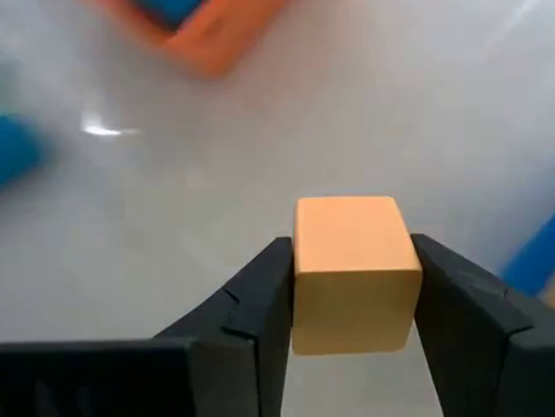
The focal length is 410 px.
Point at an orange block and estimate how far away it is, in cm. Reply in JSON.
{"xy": [356, 260], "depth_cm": 9.5}
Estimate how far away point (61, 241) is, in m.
0.226
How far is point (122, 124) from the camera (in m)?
0.239
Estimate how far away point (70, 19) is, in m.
0.260
